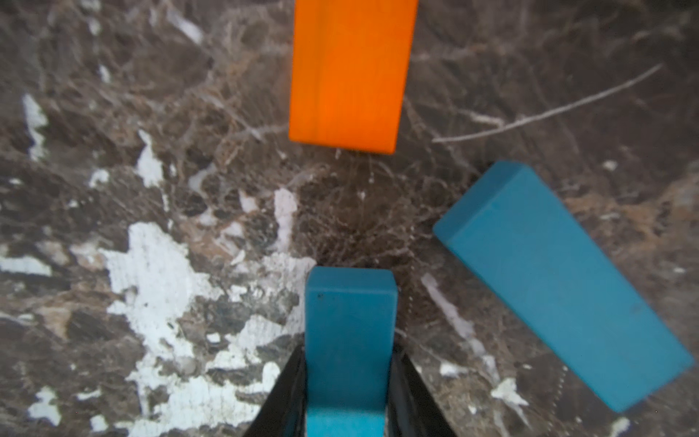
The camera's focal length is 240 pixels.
So how far away from us is the spot at (x=427, y=333) in this picture (centimeters)? Roughly is fine. Leave out the unit.
10
How far apart, point to point, are the spot at (x=313, y=319) and the spot at (x=378, y=129) (centimeters)? Roughly is fine. Leave out the unit.
5
what depth is the spot at (x=313, y=319) at
(in centimeters) Roughly is fine. Leave out the unit.
8
